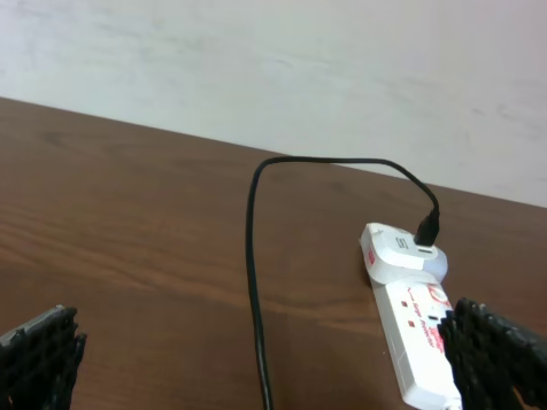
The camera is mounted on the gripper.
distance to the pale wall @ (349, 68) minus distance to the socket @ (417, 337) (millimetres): 255
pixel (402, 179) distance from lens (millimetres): 618
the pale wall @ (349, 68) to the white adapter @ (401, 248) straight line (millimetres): 320
